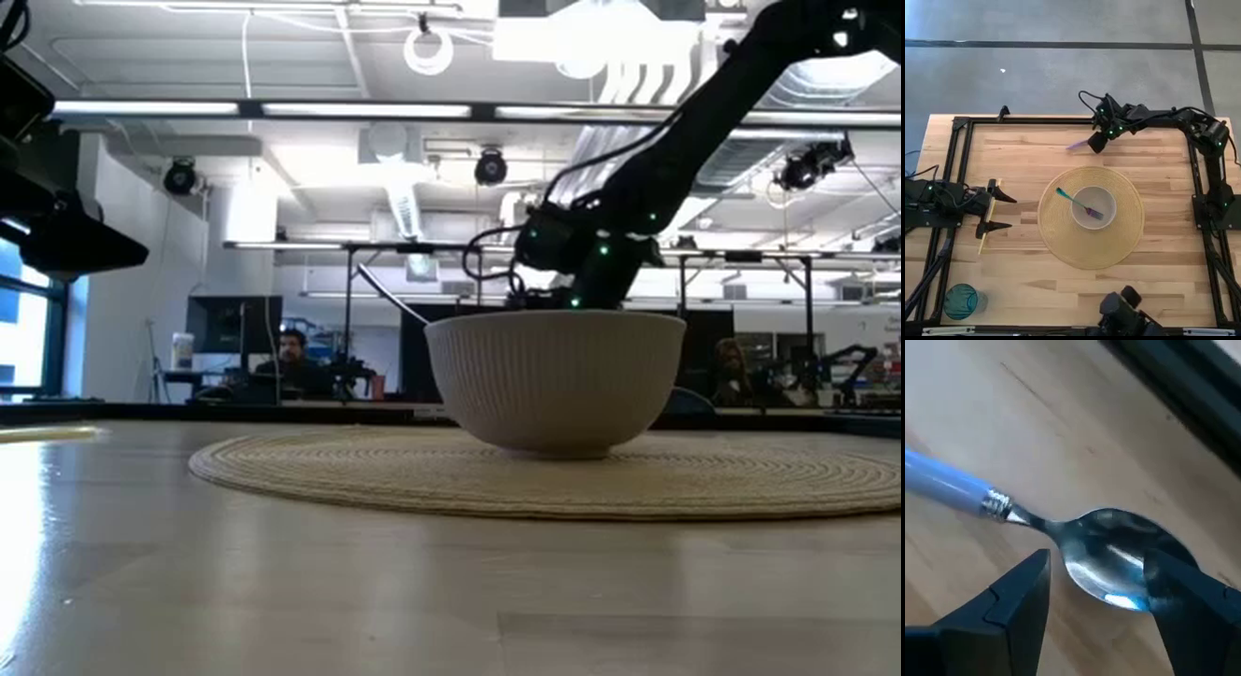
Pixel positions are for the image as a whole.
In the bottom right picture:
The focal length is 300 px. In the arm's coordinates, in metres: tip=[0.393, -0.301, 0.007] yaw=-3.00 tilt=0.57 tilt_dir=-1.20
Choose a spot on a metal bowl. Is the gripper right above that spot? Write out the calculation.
Metal bowl: at (1109, 557)
Spot straight below the gripper: (1102, 560)
Gap right in the image ~ 0.003 m
Gap up in the image ~ 0.002 m
Image right, in the arm's axes = (cos(yaw), sin(yaw)) = (cos(-3.00), sin(-3.00)) = (-0.990, -0.141)
Image up, in the arm's axes = (-sin(yaw), cos(yaw)) = (0.141, -0.990)
Move = gap right * image right + gap up * image up = 0.003 * (-0.990, -0.141) + 0.002 * (0.141, -0.990) = (-0.003, -0.002) m
Goal = tip + move = (0.393, -0.301) + (-0.003, -0.002) = (0.390, -0.303) m
Distance to move = sqrt((-0.003)**2 + (-0.002)**2) = 0.004 m
Lined up (within 0.02 m)? 0.004 < 0.02, so yes
